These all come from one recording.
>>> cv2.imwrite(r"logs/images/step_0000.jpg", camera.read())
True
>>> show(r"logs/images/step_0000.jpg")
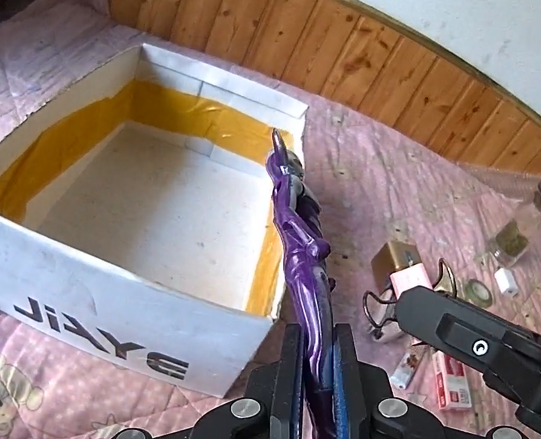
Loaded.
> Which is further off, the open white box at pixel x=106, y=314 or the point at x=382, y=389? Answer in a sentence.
Between the open white box at pixel x=106, y=314 and the point at x=382, y=389, the one lying at greater depth is the open white box at pixel x=106, y=314.
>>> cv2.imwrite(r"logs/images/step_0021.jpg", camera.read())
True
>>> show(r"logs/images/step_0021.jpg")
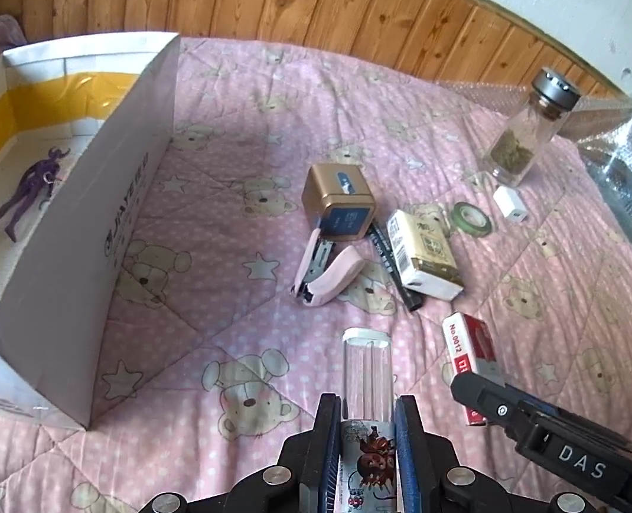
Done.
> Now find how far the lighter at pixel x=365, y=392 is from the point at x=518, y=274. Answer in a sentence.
The vector from the point at x=518, y=274 to the lighter at pixel x=365, y=392 has a length of 0.315 metres.
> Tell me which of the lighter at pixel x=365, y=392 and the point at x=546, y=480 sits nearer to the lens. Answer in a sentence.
In this photo, of the lighter at pixel x=365, y=392 and the point at x=546, y=480, the one closer to the camera is the lighter at pixel x=365, y=392.
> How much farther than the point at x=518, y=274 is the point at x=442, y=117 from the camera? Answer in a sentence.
Relative to the camera, the point at x=442, y=117 is deeper than the point at x=518, y=274 by 0.211 metres.
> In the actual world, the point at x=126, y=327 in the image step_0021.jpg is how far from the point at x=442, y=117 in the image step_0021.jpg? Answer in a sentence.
Taking depth into account, the point at x=126, y=327 in the image step_0021.jpg and the point at x=442, y=117 in the image step_0021.jpg are 0.561 metres apart.
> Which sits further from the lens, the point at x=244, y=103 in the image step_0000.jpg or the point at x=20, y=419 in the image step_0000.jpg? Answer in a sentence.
Of the point at x=20, y=419 in the image step_0000.jpg and the point at x=244, y=103 in the image step_0000.jpg, the camera is farther from the point at x=244, y=103 in the image step_0000.jpg.
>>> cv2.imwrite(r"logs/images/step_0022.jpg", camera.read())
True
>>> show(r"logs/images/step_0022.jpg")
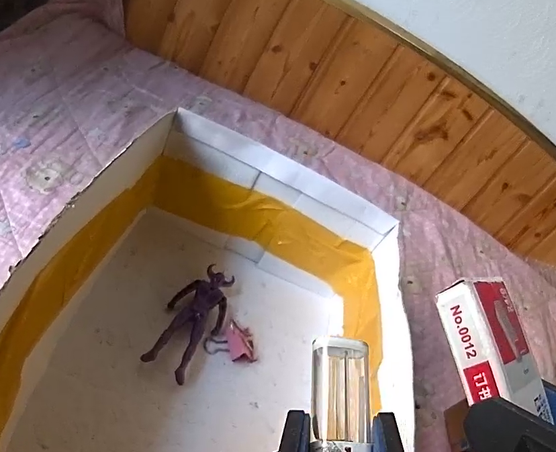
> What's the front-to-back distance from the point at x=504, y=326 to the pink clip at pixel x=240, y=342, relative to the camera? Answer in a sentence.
The distance from the camera to the pink clip at pixel x=240, y=342 exceeds that to the point at x=504, y=326 by 0.204 metres.
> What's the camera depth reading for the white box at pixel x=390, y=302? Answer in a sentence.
The camera depth at the white box at pixel x=390, y=302 is 0.300 metres.
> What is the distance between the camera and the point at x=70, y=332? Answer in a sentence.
The point at x=70, y=332 appears at a camera distance of 0.286 metres.
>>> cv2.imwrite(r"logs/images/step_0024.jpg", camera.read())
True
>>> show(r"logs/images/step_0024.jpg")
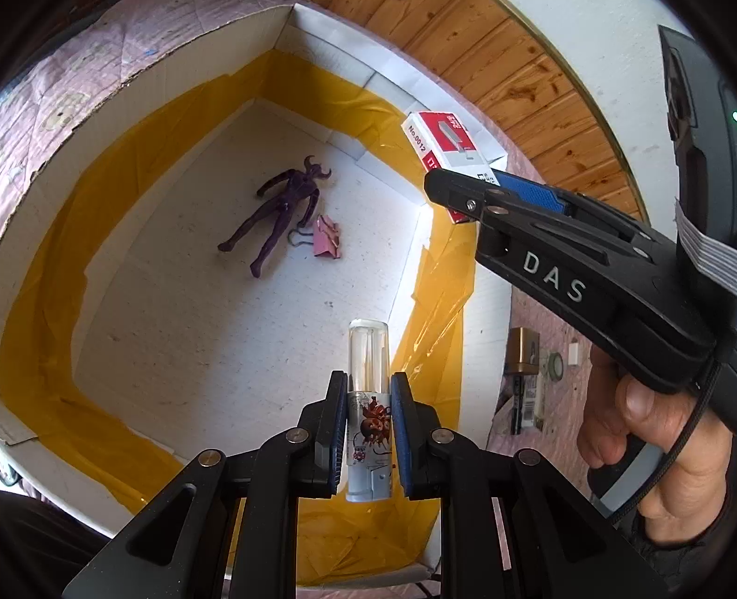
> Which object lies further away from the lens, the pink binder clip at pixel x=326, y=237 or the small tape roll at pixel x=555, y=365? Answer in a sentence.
Out of the pink binder clip at pixel x=326, y=237 and the small tape roll at pixel x=555, y=365, the one further from the camera is the small tape roll.
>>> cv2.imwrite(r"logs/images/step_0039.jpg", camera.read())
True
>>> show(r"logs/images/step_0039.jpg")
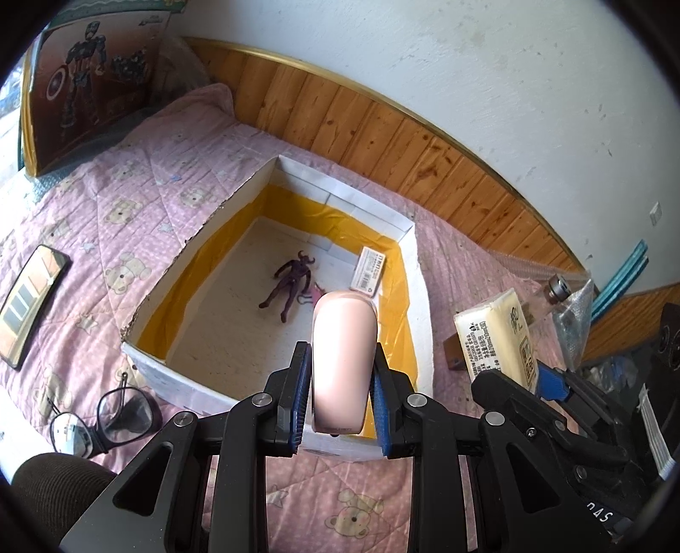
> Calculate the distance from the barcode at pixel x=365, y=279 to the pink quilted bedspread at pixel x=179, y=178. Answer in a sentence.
Taking depth into account, the barcode at pixel x=365, y=279 and the pink quilted bedspread at pixel x=179, y=178 are 0.378 metres apart.
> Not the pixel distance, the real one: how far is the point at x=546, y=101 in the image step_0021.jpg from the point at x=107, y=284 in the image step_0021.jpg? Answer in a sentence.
The estimated distance from the point at x=107, y=284 in the image step_0021.jpg to the point at x=546, y=101 in the image step_0021.jpg is 0.527 metres.
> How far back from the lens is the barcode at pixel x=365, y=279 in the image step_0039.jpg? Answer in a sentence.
The barcode at pixel x=365, y=279 in the image step_0039.jpg sits 0.394 metres from the camera.
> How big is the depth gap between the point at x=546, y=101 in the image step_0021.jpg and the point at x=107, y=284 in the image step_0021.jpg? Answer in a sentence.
The extra depth of the point at x=546, y=101 in the image step_0021.jpg over the point at x=107, y=284 in the image step_0021.jpg is 0.171 metres.
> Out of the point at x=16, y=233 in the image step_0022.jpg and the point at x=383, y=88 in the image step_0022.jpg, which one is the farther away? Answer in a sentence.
Of the two, the point at x=16, y=233 in the image step_0022.jpg and the point at x=383, y=88 in the image step_0022.jpg, the farther is the point at x=383, y=88 in the image step_0022.jpg.
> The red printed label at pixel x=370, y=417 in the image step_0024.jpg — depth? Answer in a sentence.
The red printed label at pixel x=370, y=417 in the image step_0024.jpg is at a depth of 0.110 metres.
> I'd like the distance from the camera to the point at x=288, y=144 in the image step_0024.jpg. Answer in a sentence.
The estimated depth of the point at x=288, y=144 in the image step_0024.jpg from the camera is 0.235 metres.
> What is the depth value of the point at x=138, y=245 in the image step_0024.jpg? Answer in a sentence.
The point at x=138, y=245 in the image step_0024.jpg lies at roughly 0.157 metres from the camera.
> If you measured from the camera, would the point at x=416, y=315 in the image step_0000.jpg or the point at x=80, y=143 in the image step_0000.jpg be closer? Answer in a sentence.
Checking the point at x=416, y=315 in the image step_0000.jpg against the point at x=80, y=143 in the image step_0000.jpg, the one with less depth is the point at x=416, y=315 in the image step_0000.jpg.
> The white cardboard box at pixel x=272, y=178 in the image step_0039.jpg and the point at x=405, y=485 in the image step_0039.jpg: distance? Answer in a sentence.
Going straight from the white cardboard box at pixel x=272, y=178 in the image step_0039.jpg to the point at x=405, y=485 in the image step_0039.jpg covers 0.442 metres.
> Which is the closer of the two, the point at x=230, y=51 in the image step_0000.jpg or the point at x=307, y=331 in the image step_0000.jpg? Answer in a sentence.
Weighing the point at x=230, y=51 in the image step_0000.jpg against the point at x=307, y=331 in the image step_0000.jpg for camera distance, the nearer is the point at x=307, y=331 in the image step_0000.jpg.
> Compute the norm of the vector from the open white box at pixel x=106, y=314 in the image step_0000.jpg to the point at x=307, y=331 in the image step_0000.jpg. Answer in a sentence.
In the real scene, the open white box at pixel x=106, y=314 in the image step_0000.jpg and the point at x=307, y=331 in the image step_0000.jpg are separated by 0.158 metres, point to point.
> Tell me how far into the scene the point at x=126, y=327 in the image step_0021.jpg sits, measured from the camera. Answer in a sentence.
The depth of the point at x=126, y=327 in the image step_0021.jpg is 0.225 metres.
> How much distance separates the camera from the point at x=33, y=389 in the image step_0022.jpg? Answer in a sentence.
Along the camera's viewing axis, the point at x=33, y=389 in the image step_0022.jpg is 0.241 metres out.
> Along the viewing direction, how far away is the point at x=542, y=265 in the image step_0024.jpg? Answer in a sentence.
Measured from the camera, the point at x=542, y=265 in the image step_0024.jpg is 0.067 metres away.
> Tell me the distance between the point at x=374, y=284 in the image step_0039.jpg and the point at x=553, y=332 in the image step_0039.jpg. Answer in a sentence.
The straight-line distance between the point at x=374, y=284 in the image step_0039.jpg and the point at x=553, y=332 in the image step_0039.jpg is 0.801 metres.
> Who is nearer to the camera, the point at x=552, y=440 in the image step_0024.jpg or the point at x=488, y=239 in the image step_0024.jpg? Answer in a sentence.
Of the point at x=552, y=440 in the image step_0024.jpg and the point at x=488, y=239 in the image step_0024.jpg, the shallower in depth is the point at x=488, y=239 in the image step_0024.jpg.
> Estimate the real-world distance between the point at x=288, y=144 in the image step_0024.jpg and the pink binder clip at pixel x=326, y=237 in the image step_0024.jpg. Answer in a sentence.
From the point at x=288, y=144 in the image step_0024.jpg to the pink binder clip at pixel x=326, y=237 in the image step_0024.jpg it is 0.105 metres.
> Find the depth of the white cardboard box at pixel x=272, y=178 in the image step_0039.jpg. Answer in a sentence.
Measured from the camera, the white cardboard box at pixel x=272, y=178 in the image step_0039.jpg is 0.350 metres away.
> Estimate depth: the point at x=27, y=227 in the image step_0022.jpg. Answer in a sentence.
The picture puts the point at x=27, y=227 in the image step_0022.jpg at a depth of 0.338 metres.
